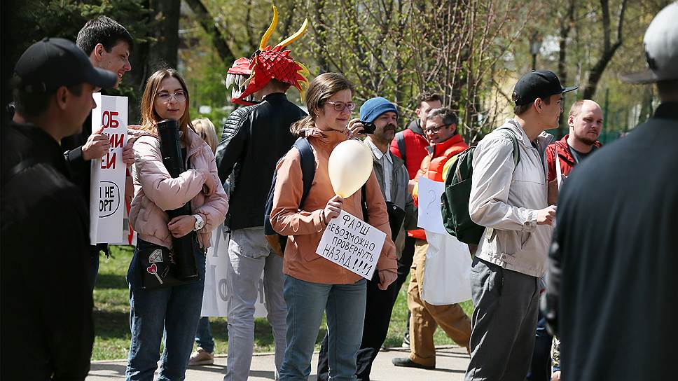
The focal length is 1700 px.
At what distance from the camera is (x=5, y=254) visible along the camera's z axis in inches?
207

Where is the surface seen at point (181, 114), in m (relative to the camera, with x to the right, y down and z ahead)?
(-0.94, -0.46, 10.20)

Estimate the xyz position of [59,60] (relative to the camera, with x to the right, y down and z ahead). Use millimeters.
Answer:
(-929, -431, 5641)

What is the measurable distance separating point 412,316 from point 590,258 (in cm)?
1004

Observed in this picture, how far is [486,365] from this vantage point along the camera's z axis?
980cm

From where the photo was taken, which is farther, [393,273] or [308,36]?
[308,36]

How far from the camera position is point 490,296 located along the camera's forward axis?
32.0 ft

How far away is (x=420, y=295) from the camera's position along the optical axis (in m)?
15.0

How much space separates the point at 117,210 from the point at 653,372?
188 inches

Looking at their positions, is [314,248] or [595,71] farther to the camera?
[595,71]

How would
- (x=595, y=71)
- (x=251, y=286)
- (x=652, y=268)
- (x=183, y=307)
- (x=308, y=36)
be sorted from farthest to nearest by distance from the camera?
(x=595, y=71), (x=308, y=36), (x=251, y=286), (x=183, y=307), (x=652, y=268)

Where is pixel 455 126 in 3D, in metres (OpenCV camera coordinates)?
(1.05, -0.58, 15.33)

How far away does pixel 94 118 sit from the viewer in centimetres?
947

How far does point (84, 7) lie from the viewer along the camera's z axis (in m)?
17.3

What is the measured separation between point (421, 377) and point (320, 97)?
15.7 feet

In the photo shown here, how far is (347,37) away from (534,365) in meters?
11.6

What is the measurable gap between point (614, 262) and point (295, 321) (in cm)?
479

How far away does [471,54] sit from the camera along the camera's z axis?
2125 cm

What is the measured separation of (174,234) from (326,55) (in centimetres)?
1436

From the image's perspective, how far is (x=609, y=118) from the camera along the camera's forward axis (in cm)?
4856

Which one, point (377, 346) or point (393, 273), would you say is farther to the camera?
point (377, 346)

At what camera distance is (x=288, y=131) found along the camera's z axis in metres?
12.2

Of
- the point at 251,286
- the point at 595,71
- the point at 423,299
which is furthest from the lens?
the point at 595,71
